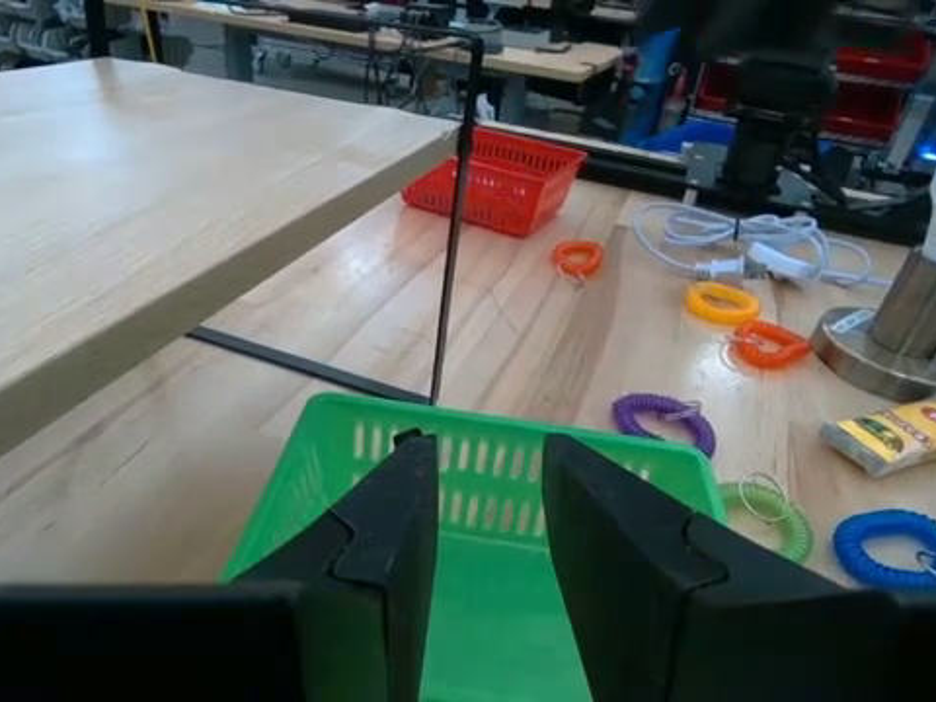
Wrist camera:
Looking at the image, the green basket at <502, 652> is positioned relative to the yellow printed packet in this vertical direction: down.
To place the blue coil at the green basket at <502, 652>, the robot would have to move it horizontally to the left in the image.
The blue coil at <888, 523> is offset from the yellow printed packet at <919, 431>, in the camera's directions, by 45 millimetres to the left, 38 millimetres down and 40 millimetres back.
